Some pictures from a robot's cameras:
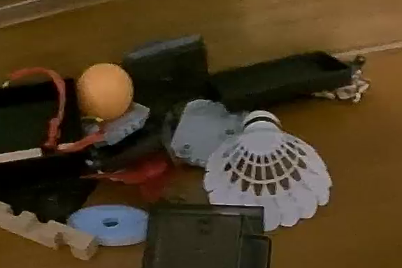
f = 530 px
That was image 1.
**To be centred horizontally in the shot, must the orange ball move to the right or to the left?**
right

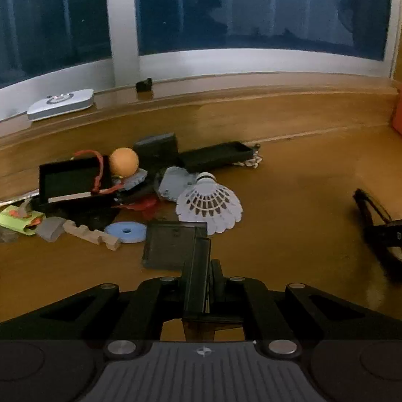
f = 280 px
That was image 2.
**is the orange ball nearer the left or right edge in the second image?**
left

